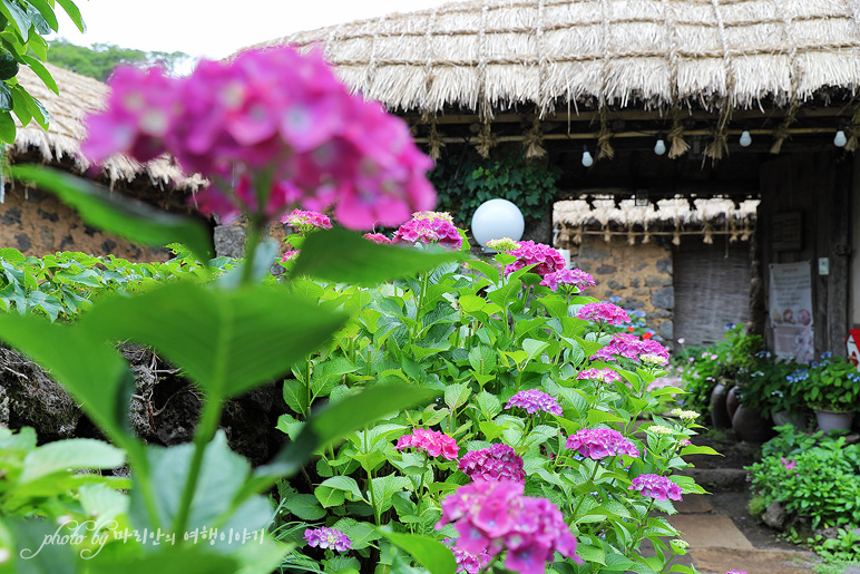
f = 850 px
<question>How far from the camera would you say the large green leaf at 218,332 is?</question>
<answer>The range from the camera to the large green leaf at 218,332 is 392 mm.</answer>
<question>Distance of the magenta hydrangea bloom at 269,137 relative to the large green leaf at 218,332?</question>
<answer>A string stretched from the large green leaf at 218,332 to the magenta hydrangea bloom at 269,137 would measure 92 mm.</answer>
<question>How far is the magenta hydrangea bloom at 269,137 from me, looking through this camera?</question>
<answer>Along the camera's viewing axis, the magenta hydrangea bloom at 269,137 is 390 mm out.</answer>
